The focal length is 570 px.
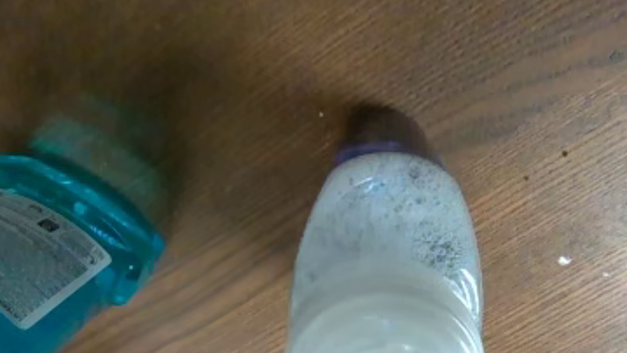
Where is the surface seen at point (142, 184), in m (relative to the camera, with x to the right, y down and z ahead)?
(-0.071, 0.004, 0.240)

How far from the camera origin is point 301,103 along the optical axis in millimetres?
226

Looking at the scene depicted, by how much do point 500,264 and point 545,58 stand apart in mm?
85

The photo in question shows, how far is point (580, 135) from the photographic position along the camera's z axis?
0.716ft

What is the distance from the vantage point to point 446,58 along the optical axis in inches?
8.55

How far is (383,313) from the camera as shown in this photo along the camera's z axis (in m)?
0.108

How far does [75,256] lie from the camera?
19.1 cm

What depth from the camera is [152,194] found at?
24.0 centimetres

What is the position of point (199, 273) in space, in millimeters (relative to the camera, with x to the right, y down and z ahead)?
(-49, 42, 246)

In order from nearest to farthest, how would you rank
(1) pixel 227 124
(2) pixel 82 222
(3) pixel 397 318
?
(3) pixel 397 318 < (2) pixel 82 222 < (1) pixel 227 124

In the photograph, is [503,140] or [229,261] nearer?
[503,140]

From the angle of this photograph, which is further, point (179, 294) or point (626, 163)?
point (179, 294)

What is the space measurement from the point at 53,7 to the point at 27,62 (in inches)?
0.96

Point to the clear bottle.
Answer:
(385, 317)

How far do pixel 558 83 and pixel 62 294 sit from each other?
0.189 metres

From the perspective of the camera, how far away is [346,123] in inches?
8.90

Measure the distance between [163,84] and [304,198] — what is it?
7.2cm

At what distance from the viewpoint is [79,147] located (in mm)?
239
